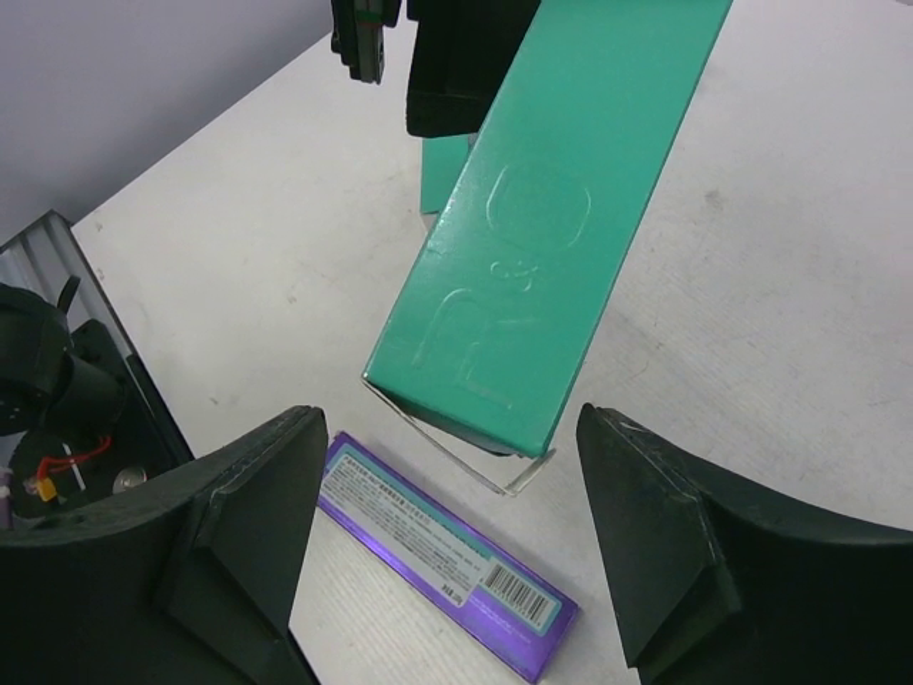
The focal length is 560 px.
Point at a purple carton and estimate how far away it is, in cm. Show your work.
Location: (477, 584)
Opposite edges: (415, 587), (464, 522)
Apparent span = sqrt((464 - 415)**2 + (587 - 522)**2) = 81 px
Real span ~ 4.6 cm
Distance from the camera = focal length * real span / apparent span = 560 * 4.6 / 81 = 31.8 cm
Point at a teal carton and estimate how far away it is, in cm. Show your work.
Location: (487, 336)
Opposite edges: (466, 166), (632, 235)
Apparent span = sqrt((632 - 466)**2 + (235 - 166)**2) = 180 px
Real span ~ 3.9 cm
Distance from the camera = focal length * real span / apparent span = 560 * 3.9 / 180 = 12.1 cm
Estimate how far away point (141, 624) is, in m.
0.067
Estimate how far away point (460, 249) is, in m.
0.120
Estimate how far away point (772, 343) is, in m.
0.374
